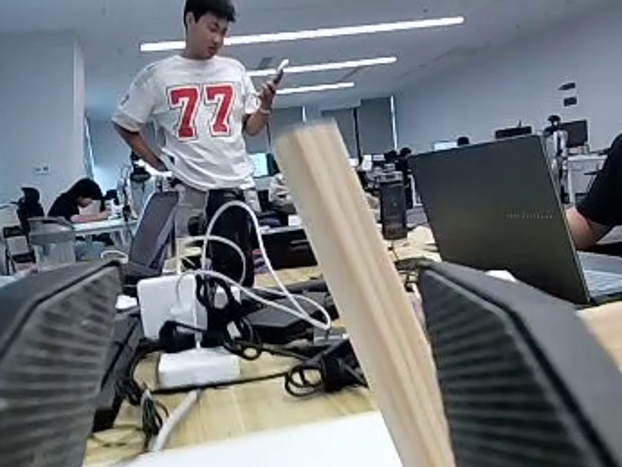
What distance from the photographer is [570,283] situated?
0.76 meters

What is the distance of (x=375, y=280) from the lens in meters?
0.19

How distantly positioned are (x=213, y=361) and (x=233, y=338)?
0.06 m

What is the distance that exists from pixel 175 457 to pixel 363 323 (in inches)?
12.92

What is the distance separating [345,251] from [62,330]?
0.13 meters

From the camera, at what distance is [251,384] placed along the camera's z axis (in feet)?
2.00

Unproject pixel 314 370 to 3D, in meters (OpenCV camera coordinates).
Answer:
(0.004, 0.159, 0.625)

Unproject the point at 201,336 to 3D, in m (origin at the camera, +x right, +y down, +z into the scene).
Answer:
(-0.139, 0.129, 0.670)

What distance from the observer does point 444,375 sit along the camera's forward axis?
0.283ft

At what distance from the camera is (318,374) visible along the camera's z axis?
23.95 inches

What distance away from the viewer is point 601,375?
6.0 centimetres

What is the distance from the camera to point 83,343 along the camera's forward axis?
8.1cm

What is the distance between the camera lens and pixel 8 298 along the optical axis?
70mm

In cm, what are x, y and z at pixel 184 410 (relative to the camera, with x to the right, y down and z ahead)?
(-13.0, 18.1, 54.4)

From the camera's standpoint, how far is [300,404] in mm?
546
